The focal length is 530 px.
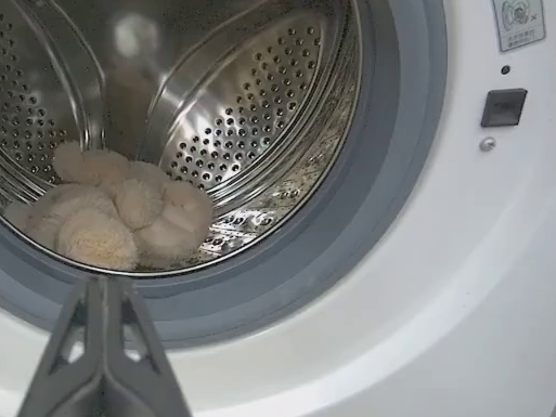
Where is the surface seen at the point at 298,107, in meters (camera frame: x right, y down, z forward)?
(0.023, -0.131, 0.745)

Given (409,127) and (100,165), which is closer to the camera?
(409,127)

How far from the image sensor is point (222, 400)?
42.3cm

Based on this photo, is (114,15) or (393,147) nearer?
(393,147)

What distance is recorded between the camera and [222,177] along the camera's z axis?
2.474 ft

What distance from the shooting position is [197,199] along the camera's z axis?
63.1cm

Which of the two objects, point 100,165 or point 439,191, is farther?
point 100,165

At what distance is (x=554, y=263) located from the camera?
0.404 m

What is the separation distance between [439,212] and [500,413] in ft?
0.616

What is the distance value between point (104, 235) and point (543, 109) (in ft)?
1.096

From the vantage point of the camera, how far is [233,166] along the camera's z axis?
75.8cm

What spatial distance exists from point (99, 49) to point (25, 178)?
18.9 cm

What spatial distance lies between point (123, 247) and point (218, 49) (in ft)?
1.079

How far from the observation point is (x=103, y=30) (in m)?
0.645

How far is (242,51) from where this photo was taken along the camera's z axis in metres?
0.704

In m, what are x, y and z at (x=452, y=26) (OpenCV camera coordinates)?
(0.093, -0.100, 0.342)

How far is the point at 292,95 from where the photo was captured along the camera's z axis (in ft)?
2.431

